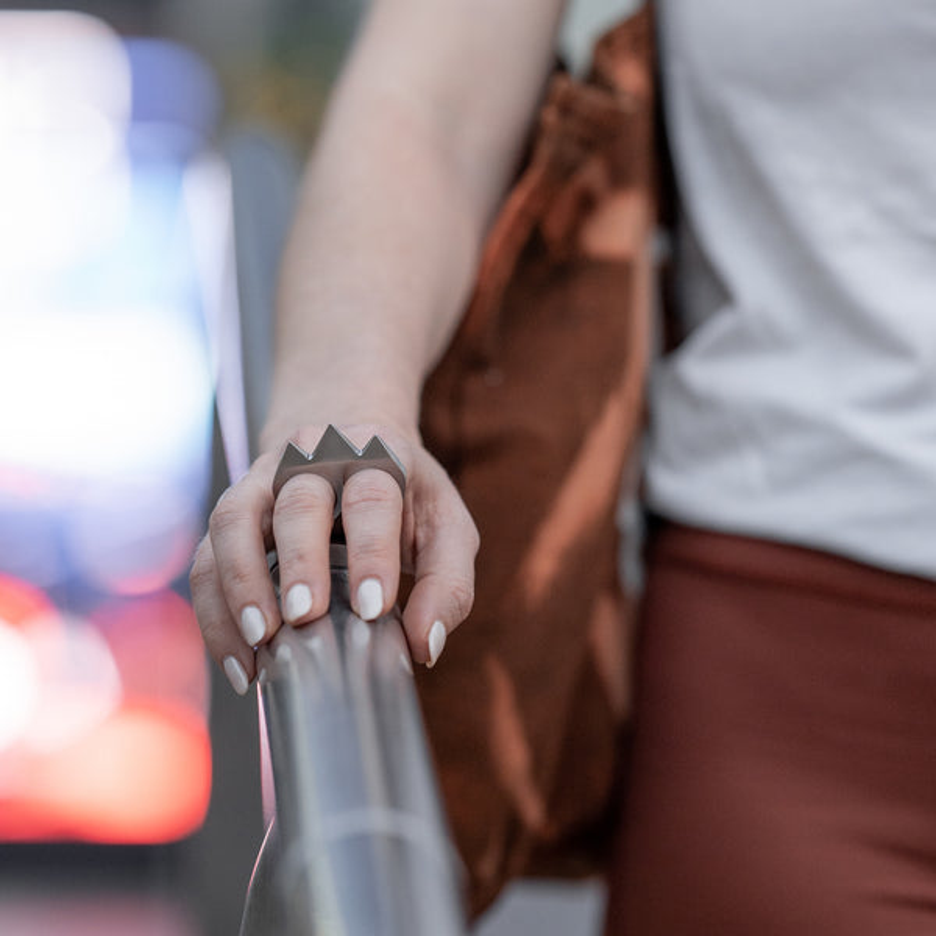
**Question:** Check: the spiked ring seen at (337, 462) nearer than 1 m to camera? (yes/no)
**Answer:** Yes

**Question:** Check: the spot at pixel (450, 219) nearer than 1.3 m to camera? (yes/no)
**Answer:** Yes

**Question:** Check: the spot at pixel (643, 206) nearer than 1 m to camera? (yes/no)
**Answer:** Yes

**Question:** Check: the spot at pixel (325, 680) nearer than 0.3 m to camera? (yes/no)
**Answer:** No

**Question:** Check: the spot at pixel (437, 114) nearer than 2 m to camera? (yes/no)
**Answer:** Yes

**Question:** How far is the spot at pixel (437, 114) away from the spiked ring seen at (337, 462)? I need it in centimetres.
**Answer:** Roughly 27.5 cm

